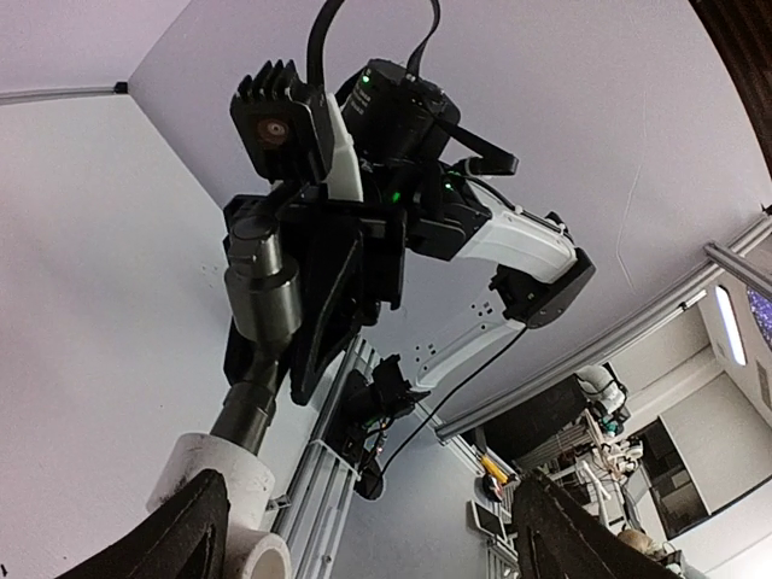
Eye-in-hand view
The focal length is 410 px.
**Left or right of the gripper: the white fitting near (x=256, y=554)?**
Left for the white fitting near (x=256, y=554).

